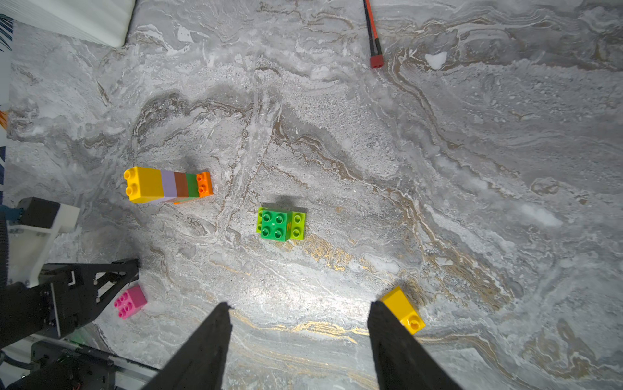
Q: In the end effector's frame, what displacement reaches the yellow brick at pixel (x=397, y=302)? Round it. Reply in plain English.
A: You'd move 4 in to the right, 4 in down and 4 in forward.
